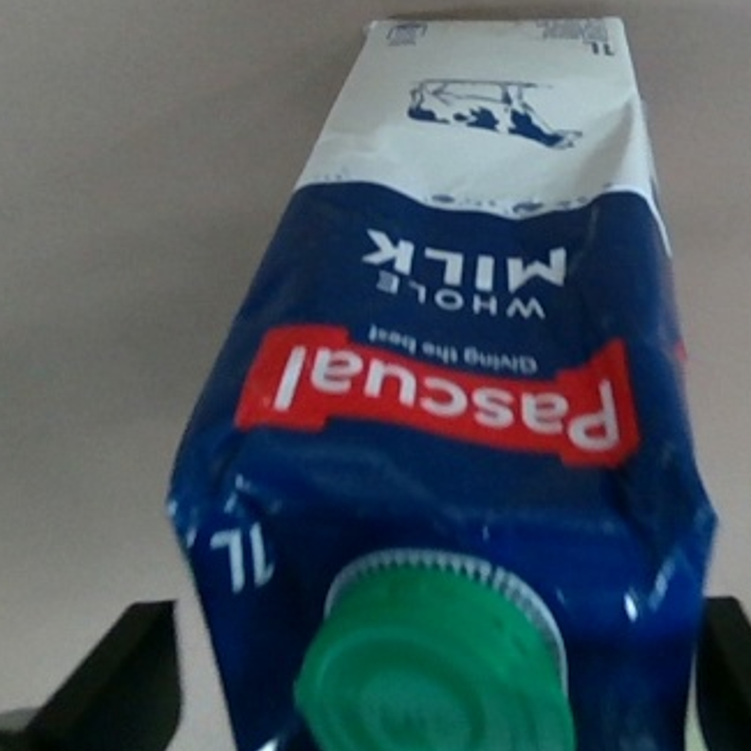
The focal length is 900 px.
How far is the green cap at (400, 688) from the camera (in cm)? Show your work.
Physical size ≈ 3.3 cm
Endpoints: (294, 688), (567, 688)
Apparent size = 567 - 294 = 273 px
Distance from the camera = focal length * physical size / apparent size = 900 * 3.3 / 273 = 10.9 cm
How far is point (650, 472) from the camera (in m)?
0.12
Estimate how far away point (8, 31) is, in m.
0.27
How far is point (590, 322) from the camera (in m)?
0.14
